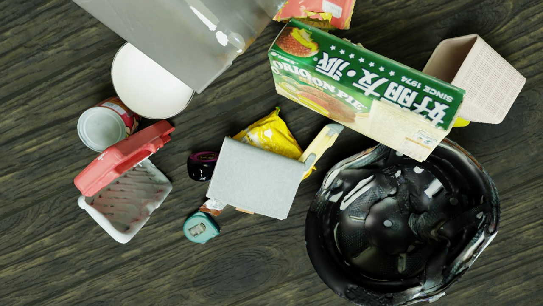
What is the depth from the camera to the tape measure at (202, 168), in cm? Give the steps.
Edges: (187, 161), (216, 161)
Physical size across the line of sight ≈ 4.8 cm
Apparent size = 216 - 187 = 29 px
Focal length ≈ 390 px
Distance = focal length · physical size / apparent size = 390 · 4.8 / 29 = 64.6 cm
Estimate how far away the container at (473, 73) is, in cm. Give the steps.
Edges: (437, 45), (508, 111)
Physical size across the line of sight ≈ 14.4 cm
Apparent size = √((508 - 437)² + (111 - 45)²) = 97 px
Distance = focal length · physical size / apparent size = 390 · 14.4 / 97 = 57.9 cm
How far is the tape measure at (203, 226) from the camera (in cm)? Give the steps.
Edges: (186, 237), (213, 218)
Physical size across the line of sight ≈ 5.7 cm
Apparent size = √((213 - 186)² + (237 - 218)²) = 33 px
Distance = focal length · physical size / apparent size = 390 · 5.7 / 33 = 67.4 cm
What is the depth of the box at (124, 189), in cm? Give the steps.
Edges: (88, 214), (174, 127)
Physical size across the line of sight ≈ 17.0 cm
Apparent size = √((174 - 88)² + (214 - 127)²) = 122 px
Distance = focal length · physical size / apparent size = 390 · 17.0 / 122 = 54.3 cm
